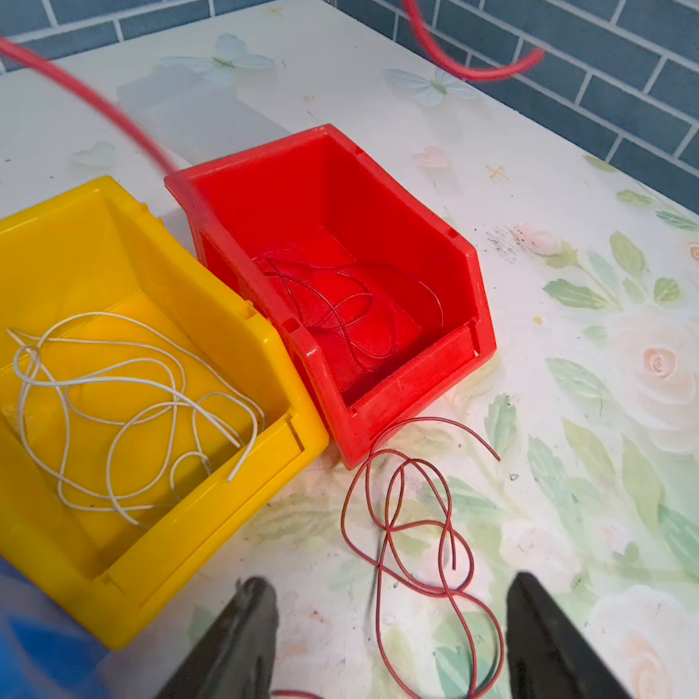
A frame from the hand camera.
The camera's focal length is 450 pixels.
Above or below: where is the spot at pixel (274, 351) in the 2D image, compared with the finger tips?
The spot at pixel (274, 351) appears above the finger tips in the 2D image.
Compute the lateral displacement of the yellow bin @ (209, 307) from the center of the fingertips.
The side-to-side move that centers the gripper on the yellow bin @ (209, 307) is 8.9 centimetres to the left.
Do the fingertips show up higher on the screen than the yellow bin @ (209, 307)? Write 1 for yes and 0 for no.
0.
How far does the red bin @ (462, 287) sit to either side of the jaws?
The side-to-side move that centers the gripper on the red bin @ (462, 287) is 4.3 centimetres to the right.
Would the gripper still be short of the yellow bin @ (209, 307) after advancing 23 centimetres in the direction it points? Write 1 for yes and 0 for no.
0
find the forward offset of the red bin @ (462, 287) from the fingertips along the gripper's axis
The approach-axis offset between the TCP and the red bin @ (462, 287) is 18.3 centimetres.
